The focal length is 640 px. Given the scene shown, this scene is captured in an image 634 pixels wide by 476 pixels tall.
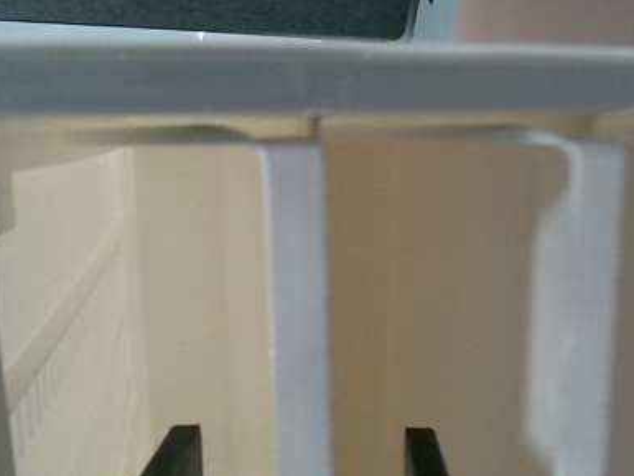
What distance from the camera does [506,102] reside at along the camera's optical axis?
12.4 centimetres

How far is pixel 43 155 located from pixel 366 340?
10.4 cm

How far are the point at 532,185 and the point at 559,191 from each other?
0.011m

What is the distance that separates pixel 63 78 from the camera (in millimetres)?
108

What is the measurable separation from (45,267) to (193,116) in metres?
0.084

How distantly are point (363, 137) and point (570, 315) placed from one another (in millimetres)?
62

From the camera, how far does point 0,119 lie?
110 mm

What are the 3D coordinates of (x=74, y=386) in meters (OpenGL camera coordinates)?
(-0.078, -0.048, -0.208)

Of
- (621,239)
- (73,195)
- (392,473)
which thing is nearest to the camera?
(621,239)

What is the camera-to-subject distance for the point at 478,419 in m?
0.187

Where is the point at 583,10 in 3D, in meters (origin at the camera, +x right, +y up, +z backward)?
(0.168, 0.143, -0.395)

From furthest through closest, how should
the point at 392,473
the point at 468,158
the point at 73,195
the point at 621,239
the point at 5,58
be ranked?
the point at 73,195 → the point at 392,473 → the point at 468,158 → the point at 621,239 → the point at 5,58

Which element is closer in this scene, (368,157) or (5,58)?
(5,58)

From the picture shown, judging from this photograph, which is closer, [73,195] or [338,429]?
[338,429]

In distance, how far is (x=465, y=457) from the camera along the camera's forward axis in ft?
0.633

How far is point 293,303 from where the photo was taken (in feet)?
0.425

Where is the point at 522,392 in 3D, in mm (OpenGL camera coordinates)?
(55, -41, -167)

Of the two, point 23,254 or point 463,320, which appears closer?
point 23,254

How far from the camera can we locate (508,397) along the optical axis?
17.3cm

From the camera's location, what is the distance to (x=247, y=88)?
0.114 metres

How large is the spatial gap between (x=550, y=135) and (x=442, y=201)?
4.9 cm

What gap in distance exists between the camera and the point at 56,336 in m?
0.180

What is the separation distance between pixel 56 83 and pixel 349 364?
121 millimetres
